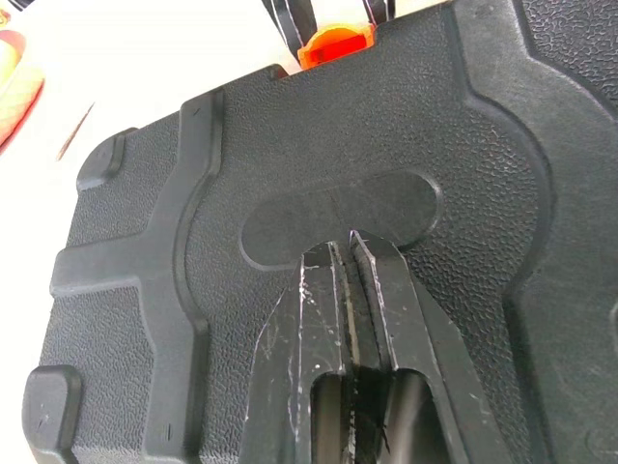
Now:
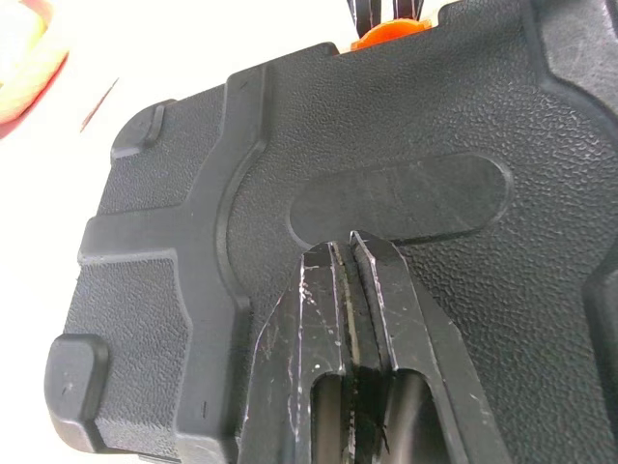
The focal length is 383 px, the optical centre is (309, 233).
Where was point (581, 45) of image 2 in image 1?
[497, 63]
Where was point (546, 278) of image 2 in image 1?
[471, 287]
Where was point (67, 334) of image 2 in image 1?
[42, 367]
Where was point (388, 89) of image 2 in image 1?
[329, 110]
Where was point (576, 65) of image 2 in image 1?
[494, 81]
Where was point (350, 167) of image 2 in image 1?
[295, 189]
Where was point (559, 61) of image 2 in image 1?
[479, 78]
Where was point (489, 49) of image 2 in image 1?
[419, 68]
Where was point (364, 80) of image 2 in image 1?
[306, 103]
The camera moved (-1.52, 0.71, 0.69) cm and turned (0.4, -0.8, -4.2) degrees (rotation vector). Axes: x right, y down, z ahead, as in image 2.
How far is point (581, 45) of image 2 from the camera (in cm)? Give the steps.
Match in image 1: (497, 63)
Lens distortion: small
With the camera's turn undone = (497, 63) rotated by (-0.4, 0.8, 4.2) degrees = (515, 79)
Shift in x = 515 − 581 = -66 px
Pixels from centre = 515 − 309 = 206 px
Depth = (focal length × move right − pixels from centre × move ahead) ÷ shift = (383 × (-1.52) − 206 × 0.69) ÷ (-66) = (-582.16 − 142.14) ÷ (-66) = -724.3 ÷ (-66) = 11.0 cm
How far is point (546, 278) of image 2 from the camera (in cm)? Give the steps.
Match in image 1: (471, 287)
Lens distortion: small
With the camera's turn undone = (471, 287) rotated by (-0.4, 0.8, 4.2) degrees = (473, 302)
Shift in x = 473 − 546 = -73 px
Pixels from centre = 473 − 309 = 164 px
Depth = (focal length × move right − pixels from centre × move ahead) ÷ shift = (383 × (-1.52) − 164 × 0.69) ÷ (-73) = (-582.16 − 113.16) ÷ (-73) = -695.32 ÷ (-73) = 9.5 cm
